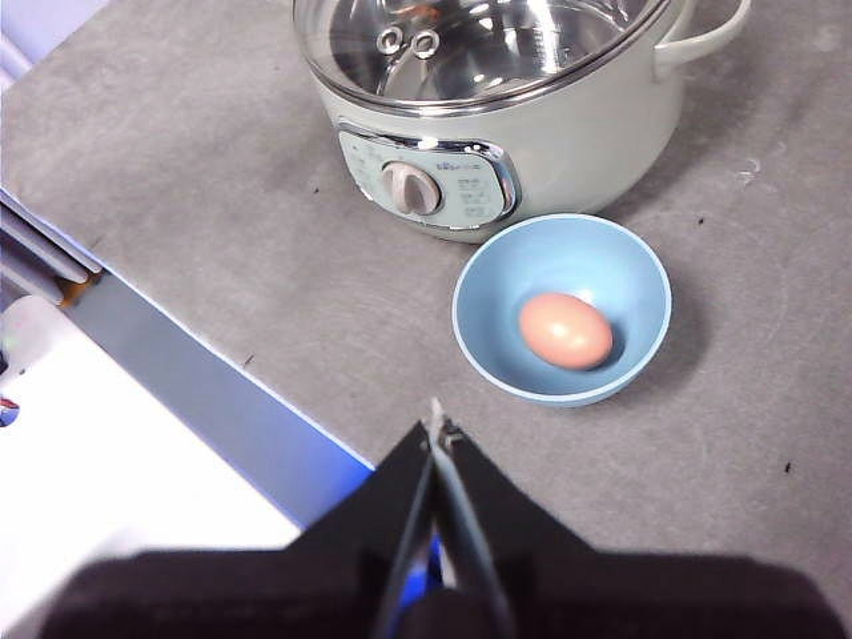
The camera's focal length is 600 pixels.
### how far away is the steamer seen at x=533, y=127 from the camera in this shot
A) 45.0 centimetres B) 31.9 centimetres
B)

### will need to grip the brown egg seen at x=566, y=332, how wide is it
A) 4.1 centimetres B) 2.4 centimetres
A)

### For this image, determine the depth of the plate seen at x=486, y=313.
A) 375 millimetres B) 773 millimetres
A)

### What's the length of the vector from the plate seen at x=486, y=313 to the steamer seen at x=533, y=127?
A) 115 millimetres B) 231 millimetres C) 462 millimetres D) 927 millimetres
A)

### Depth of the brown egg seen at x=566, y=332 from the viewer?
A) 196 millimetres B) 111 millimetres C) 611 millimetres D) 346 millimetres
D)

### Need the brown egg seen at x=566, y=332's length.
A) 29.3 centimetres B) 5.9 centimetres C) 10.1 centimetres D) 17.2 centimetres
B)

